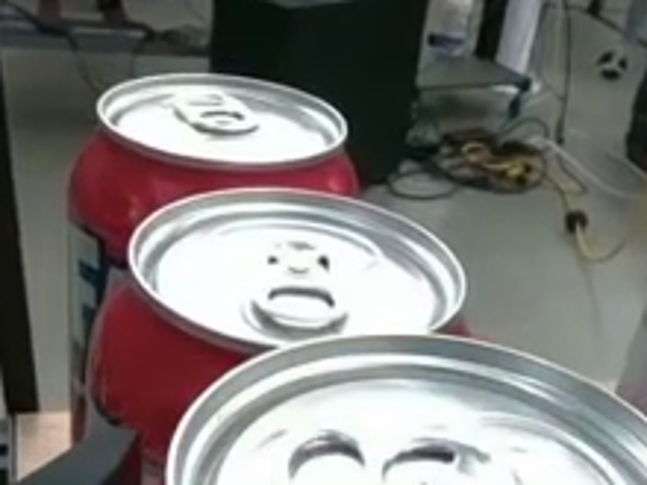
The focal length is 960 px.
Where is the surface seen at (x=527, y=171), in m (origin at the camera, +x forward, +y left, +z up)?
(2.981, -0.634, 0.216)

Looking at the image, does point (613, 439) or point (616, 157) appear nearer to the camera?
point (613, 439)

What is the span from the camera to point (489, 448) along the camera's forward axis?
0.096m

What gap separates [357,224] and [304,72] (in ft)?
7.111

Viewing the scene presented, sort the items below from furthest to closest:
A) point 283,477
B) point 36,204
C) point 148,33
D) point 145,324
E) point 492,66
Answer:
point 492,66
point 148,33
point 36,204
point 145,324
point 283,477

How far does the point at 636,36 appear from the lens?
4114 millimetres

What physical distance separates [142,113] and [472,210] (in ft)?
8.402

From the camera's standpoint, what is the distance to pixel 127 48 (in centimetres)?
285.9

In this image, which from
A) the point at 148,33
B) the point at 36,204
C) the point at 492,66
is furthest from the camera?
the point at 492,66

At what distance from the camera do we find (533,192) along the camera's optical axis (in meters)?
2.881

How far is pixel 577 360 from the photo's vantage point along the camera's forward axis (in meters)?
2.073

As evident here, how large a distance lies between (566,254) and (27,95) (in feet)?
5.524

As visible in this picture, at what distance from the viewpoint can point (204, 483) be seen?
0.292 ft

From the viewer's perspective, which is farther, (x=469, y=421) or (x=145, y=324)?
(x=145, y=324)

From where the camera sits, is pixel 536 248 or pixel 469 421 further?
pixel 536 248

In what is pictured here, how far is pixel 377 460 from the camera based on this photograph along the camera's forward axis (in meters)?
0.093

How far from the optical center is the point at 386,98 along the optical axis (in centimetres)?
262.2

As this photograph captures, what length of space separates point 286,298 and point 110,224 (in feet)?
0.184

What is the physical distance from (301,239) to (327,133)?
0.051m

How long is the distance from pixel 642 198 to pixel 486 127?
0.593 meters

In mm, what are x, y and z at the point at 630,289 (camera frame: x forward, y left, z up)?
(2410, -779, -121)

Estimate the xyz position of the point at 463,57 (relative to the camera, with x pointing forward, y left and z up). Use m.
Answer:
(3.597, -0.519, 0.684)

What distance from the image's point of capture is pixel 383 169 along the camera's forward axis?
2.760 metres
